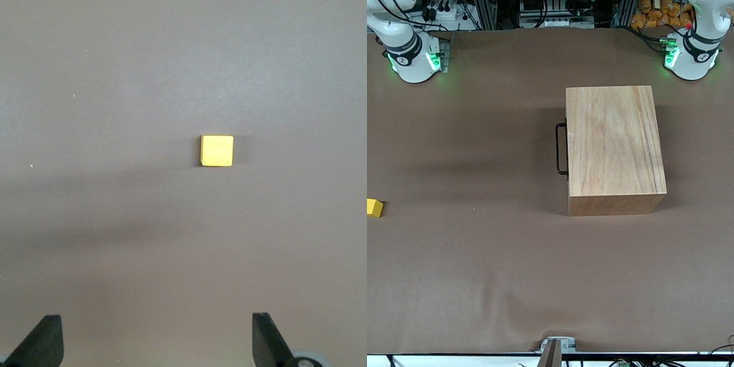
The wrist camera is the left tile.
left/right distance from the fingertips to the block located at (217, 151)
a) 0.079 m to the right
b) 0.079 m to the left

a

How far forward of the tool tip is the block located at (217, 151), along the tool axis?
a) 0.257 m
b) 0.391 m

b

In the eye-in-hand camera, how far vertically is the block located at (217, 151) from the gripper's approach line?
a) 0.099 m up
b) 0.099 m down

a

